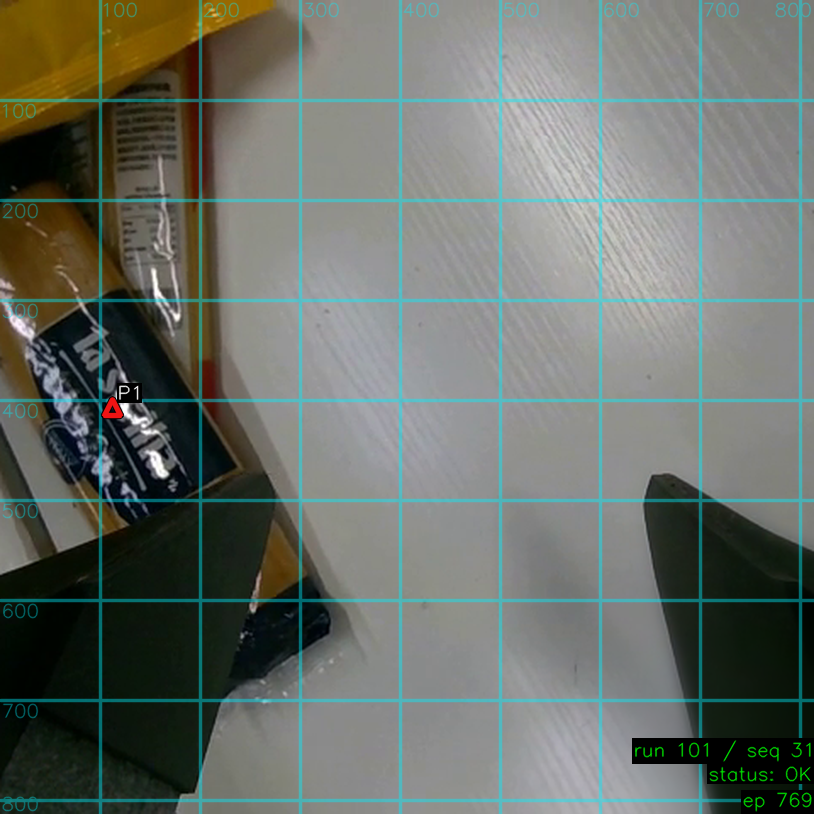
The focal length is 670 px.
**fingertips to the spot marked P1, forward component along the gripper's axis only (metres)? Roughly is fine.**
0.11

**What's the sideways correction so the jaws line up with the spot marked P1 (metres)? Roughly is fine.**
left 0.16

